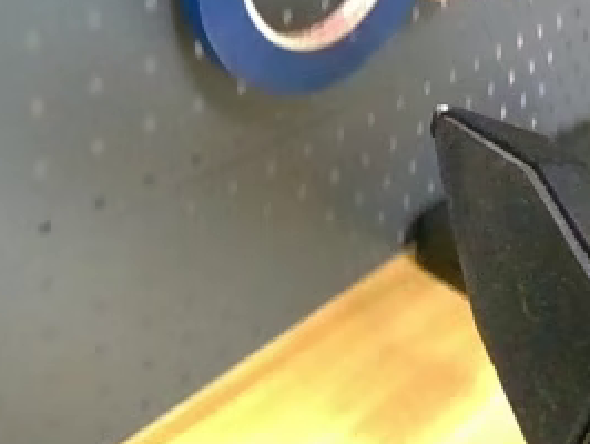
### Point 458,56 and point 174,340: distance? (Unit: millimetres)
My estimate is 217 mm.

### Between point 413,216 and point 180,129, what's the distance? (Unit: millimetres)
~228 mm

### Between point 236,298 and point 413,216, which is at greater depth?
Point 413,216 sits farther back.

### Looking at this photo, would you say point 180,129 is nearer to the camera than point 174,340? Reply YES or NO.
YES

### How far from the camera would you say point 185,149 is? (Unit: millimetres)
The camera is 338 mm from point 185,149.

### How far from the camera would you say point 112,183 is? (Unit: millimetres)
The depth is 315 mm.

### Quick check: how far is point 185,149 from point 236,298? (Unit: millimetres)
Close to 104 mm.

### Estimate the distance between the camera and point 458,56. (Unit: millimetres)
Maybe 480 mm.

